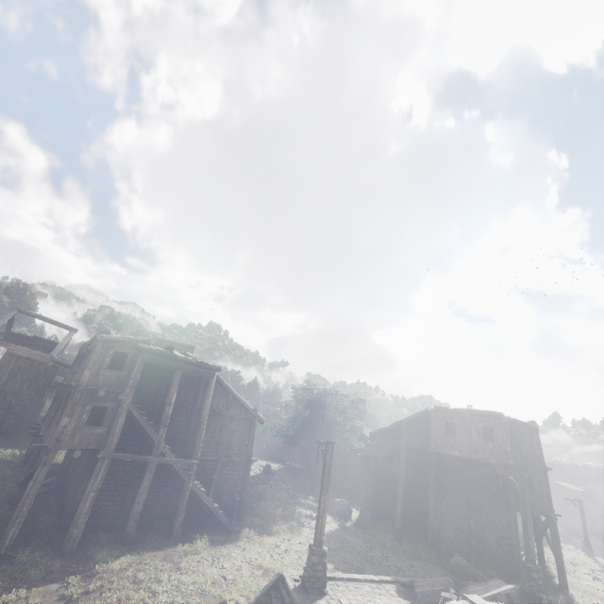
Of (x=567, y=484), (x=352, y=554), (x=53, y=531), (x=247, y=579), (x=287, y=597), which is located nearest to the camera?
(x=287, y=597)

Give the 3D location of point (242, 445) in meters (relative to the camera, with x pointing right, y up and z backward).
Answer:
(-4.37, -10.49, -22.02)

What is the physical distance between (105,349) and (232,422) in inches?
399

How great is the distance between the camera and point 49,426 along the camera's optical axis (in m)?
16.6

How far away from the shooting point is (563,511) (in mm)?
45875

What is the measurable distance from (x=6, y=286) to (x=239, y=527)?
6917 cm

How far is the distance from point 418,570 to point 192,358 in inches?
723

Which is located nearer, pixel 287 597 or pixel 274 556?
pixel 287 597

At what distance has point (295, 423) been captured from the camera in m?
33.0

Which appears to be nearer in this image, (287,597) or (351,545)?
(287,597)

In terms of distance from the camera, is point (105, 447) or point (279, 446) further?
point (279, 446)

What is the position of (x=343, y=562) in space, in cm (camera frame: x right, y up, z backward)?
(230, -1465, -1695)

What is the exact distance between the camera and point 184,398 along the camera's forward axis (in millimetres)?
20078

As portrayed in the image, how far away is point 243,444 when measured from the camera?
2214 centimetres

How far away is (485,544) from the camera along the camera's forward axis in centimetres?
2016

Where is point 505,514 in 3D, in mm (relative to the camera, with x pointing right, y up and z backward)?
(13732, -14369, -20391)

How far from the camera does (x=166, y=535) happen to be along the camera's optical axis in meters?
16.4

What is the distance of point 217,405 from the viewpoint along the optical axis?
21500 millimetres

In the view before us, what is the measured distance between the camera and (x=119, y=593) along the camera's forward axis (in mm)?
10977

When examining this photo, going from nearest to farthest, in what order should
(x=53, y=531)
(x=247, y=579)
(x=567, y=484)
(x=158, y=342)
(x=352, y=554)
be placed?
(x=247, y=579) < (x=53, y=531) < (x=352, y=554) < (x=158, y=342) < (x=567, y=484)

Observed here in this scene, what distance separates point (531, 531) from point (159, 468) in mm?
19549

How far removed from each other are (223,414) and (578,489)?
56.3 meters

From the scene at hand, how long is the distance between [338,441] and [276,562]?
60.0ft
